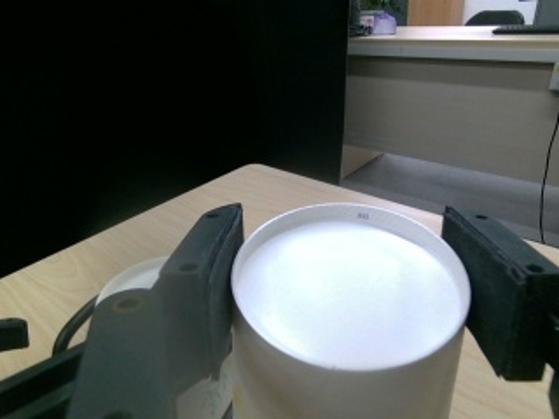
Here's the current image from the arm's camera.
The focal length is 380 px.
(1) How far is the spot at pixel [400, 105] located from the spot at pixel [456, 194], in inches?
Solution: That's roughly 17.5 inches.
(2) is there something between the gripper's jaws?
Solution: yes, there is
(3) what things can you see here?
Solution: white round object, gripper jaws, wooden tables, cables, keyboard
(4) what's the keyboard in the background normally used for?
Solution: it's used for typing on a computer.
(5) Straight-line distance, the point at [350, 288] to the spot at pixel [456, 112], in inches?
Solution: 61.2 inches
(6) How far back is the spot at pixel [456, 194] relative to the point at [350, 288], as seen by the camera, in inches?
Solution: Estimated 57.9 inches.
